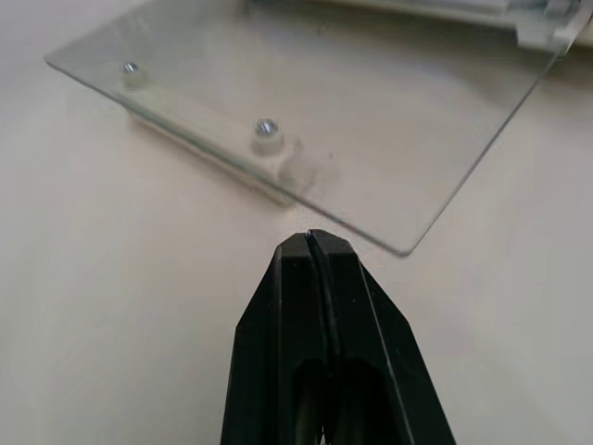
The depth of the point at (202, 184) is 17.6 cm.
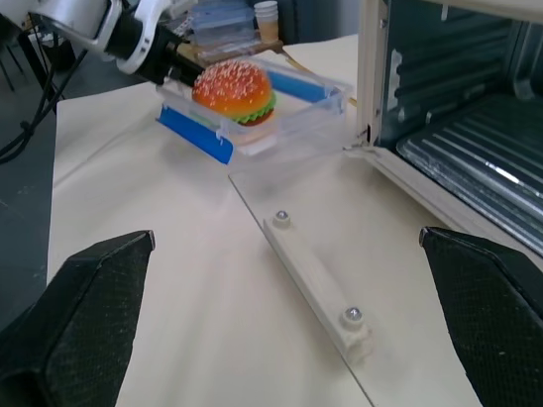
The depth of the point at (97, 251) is 8.1 cm.
